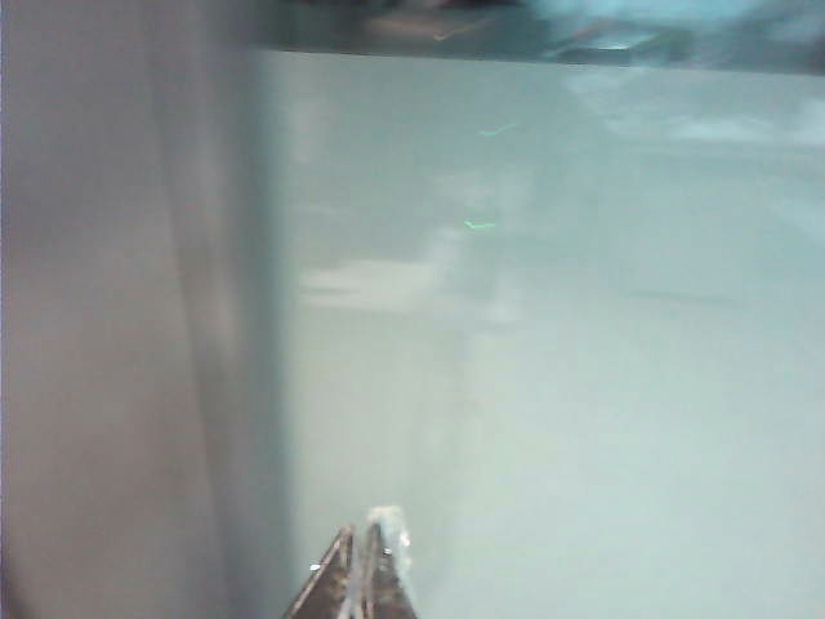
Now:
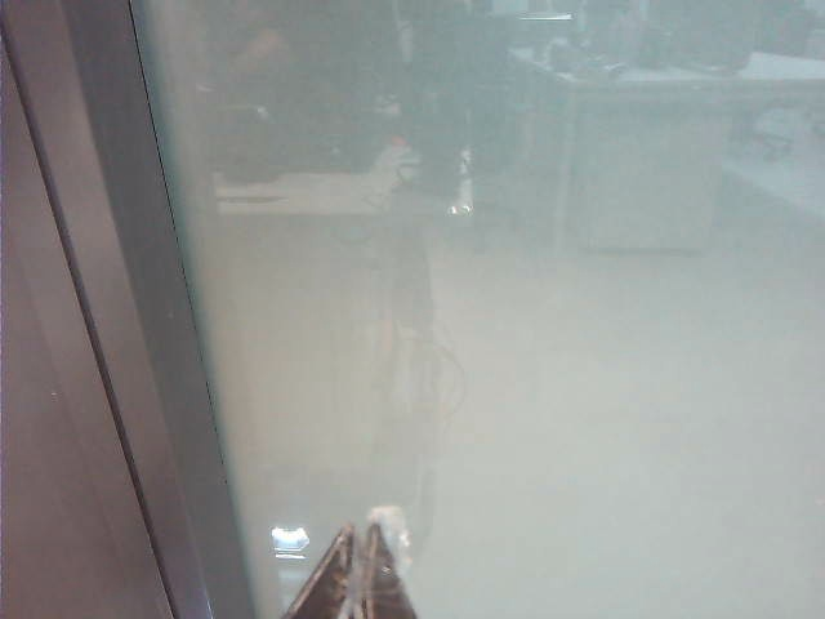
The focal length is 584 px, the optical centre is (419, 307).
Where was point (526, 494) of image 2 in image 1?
out of view
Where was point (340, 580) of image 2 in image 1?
on the gripper
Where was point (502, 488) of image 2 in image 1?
out of view
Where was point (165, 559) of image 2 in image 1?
out of view
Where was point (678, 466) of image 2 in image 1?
out of view
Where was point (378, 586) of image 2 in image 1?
on the gripper
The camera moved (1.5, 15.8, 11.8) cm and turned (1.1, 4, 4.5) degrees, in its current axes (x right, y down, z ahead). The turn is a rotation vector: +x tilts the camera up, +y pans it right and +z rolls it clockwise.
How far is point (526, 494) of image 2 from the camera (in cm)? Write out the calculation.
In image 1: out of view, so can't triangulate
Estimated depth: about 38.3 cm
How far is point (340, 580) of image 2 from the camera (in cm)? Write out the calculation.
In image 1: it moves with the camera, so can't triangulate
Estimated depth: about 8.0 cm
